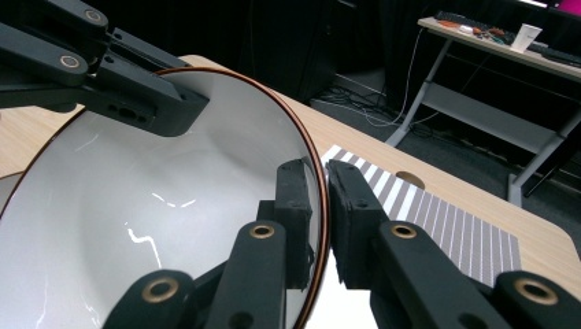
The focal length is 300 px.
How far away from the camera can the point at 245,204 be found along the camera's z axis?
0.432ft

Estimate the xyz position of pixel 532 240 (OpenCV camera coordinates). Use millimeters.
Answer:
(352, 111, 430)

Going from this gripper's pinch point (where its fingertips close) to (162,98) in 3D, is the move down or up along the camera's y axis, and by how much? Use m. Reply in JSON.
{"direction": "up", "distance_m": 0.031}

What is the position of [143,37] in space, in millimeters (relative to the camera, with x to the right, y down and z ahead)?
(-722, -622, 1455)

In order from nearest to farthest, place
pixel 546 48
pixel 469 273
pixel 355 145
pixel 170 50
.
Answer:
pixel 469 273
pixel 355 145
pixel 546 48
pixel 170 50

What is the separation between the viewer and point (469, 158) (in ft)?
6.741

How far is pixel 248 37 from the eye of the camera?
1.659 meters

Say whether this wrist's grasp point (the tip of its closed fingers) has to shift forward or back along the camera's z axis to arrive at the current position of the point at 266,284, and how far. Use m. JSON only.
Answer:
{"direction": "back", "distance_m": 0.063}

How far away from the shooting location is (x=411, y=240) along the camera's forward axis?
6.1 cm

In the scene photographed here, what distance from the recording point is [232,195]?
0.132 m

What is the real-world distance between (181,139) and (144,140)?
1.5 centimetres

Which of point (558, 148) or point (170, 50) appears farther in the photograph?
point (558, 148)

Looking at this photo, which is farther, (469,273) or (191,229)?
(469,273)

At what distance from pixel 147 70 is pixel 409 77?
7.048 feet

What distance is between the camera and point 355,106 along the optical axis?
2.292 metres

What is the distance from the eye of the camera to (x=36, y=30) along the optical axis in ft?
0.341

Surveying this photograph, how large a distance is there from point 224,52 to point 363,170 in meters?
1.462

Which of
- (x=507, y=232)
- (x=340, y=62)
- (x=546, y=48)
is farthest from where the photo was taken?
(x=340, y=62)

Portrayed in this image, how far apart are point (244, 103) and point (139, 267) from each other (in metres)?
0.086

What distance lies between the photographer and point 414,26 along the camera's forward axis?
1.918 meters

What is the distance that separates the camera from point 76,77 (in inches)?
3.62

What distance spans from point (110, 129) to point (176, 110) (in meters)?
0.036

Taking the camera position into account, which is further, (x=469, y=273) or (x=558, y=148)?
(x=558, y=148)

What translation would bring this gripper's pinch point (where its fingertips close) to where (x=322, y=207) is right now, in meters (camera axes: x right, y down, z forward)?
(0.000, 0.005, -0.035)

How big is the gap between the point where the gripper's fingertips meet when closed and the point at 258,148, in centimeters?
2.6

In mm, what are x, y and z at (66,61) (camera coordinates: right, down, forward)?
(-70, -32, 92)

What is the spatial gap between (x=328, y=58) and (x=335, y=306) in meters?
1.900
